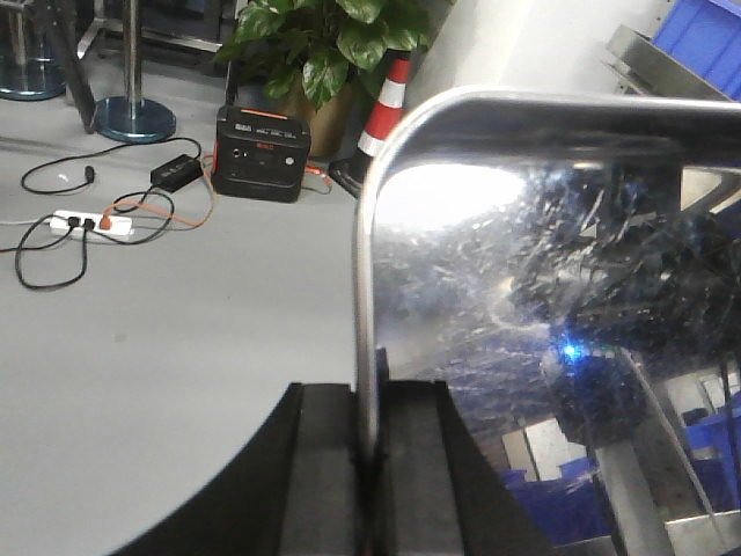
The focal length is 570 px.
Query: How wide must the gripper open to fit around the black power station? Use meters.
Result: 0.28 meters
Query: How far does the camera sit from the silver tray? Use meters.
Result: 0.19 meters
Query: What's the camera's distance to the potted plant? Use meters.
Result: 1.87 meters
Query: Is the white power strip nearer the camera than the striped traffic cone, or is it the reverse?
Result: the white power strip
